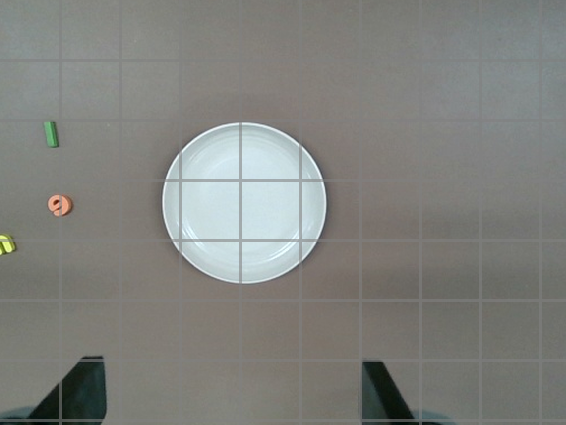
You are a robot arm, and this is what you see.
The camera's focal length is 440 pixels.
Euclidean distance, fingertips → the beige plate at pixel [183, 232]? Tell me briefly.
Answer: Measured at the fingertips, my distance to the beige plate at pixel [183, 232] is 0.392 meters.
